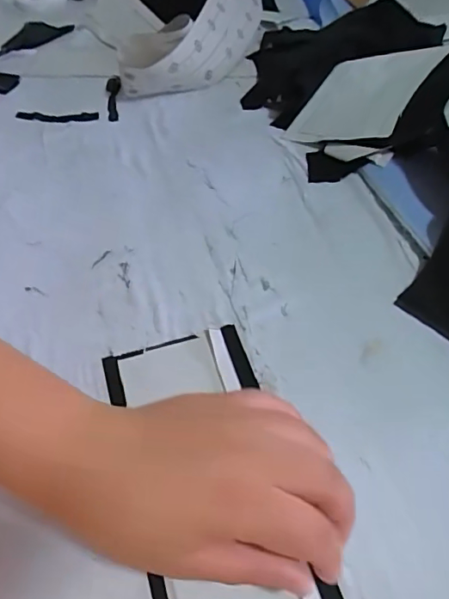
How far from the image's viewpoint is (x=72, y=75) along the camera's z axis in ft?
1.695

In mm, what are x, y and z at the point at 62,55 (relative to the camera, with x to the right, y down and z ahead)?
(-170, -256, 534)

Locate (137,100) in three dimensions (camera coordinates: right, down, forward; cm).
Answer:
(-8.3, -19.0, 48.1)

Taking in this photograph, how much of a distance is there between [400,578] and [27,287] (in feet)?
0.973

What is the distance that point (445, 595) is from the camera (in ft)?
0.772

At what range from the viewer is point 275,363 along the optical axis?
0.313m

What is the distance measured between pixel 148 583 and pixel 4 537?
0.267ft

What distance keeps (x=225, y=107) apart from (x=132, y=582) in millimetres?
400

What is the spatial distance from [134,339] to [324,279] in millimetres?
137

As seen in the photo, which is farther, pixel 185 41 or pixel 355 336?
pixel 185 41

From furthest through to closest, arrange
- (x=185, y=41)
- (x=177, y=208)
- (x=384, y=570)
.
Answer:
1. (x=185, y=41)
2. (x=177, y=208)
3. (x=384, y=570)

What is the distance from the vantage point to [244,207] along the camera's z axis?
396 millimetres

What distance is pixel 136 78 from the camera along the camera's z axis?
1.455 ft

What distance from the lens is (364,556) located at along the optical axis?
24.6 cm

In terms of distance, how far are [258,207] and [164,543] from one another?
26.8cm

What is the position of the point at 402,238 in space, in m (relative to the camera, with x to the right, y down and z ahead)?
(0.131, -0.045, 0.362)

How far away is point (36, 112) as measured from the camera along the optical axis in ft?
1.559

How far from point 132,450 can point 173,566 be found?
0.169 feet

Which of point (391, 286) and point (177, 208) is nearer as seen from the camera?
point (391, 286)

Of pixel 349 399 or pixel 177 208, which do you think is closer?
pixel 349 399

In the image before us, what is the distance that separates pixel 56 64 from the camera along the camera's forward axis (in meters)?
0.525

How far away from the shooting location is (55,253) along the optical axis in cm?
37.2

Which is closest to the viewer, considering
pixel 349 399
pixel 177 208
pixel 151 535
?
pixel 151 535
